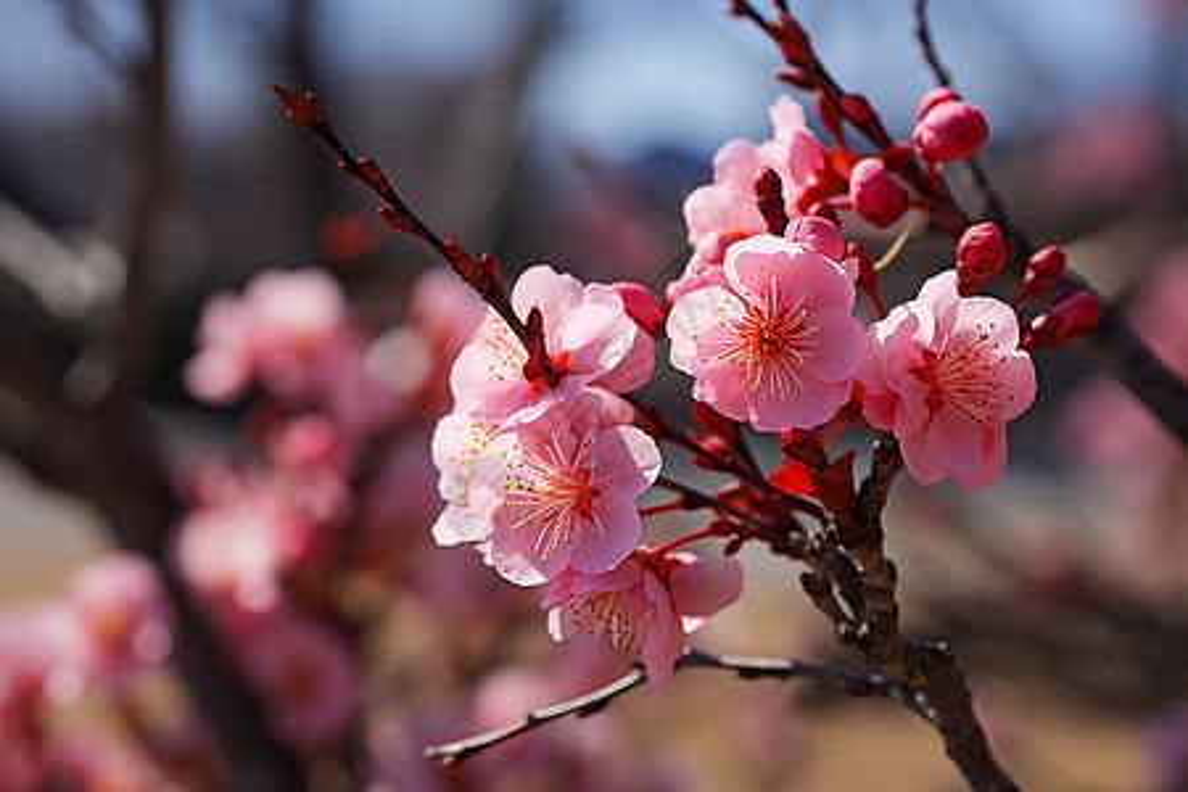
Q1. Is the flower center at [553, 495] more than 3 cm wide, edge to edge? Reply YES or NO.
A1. NO

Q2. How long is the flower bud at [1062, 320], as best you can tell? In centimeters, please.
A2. 1.1 cm

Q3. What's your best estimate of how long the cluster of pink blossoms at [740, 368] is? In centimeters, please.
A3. 7.9 cm

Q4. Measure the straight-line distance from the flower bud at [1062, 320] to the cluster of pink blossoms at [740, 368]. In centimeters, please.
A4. 4.3 cm

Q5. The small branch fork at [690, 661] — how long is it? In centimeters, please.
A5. 7.1 cm

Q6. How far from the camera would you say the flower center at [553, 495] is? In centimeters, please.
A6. 22.5 cm

